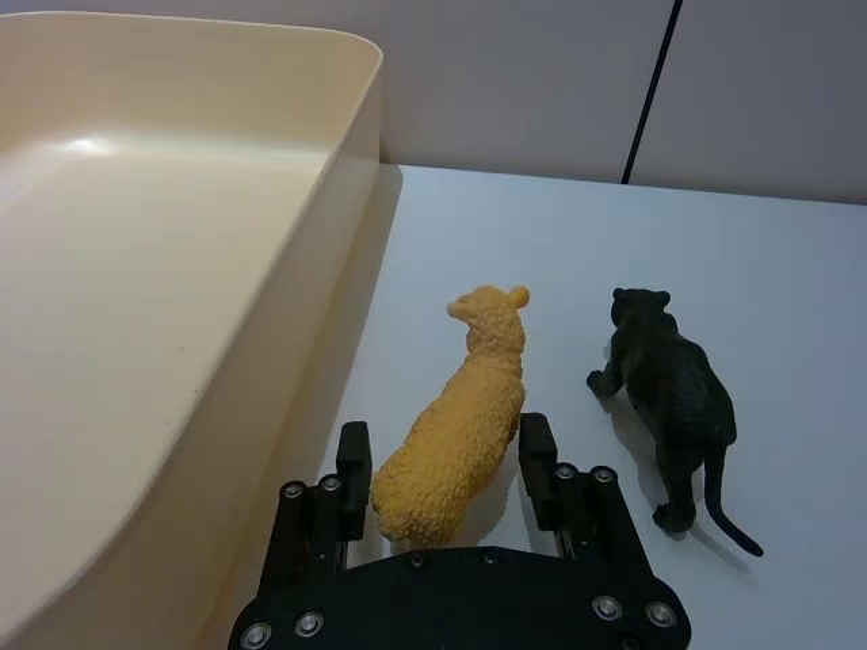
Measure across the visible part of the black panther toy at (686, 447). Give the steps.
Physical size ≈ 9.8 cm
Edge pixels: (612, 296), (732, 539)
Size in the image = √((732 - 612)² + (539 - 296)²) = 271 px
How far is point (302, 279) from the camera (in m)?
0.19
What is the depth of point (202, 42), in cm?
32.2
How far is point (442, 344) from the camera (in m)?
0.25
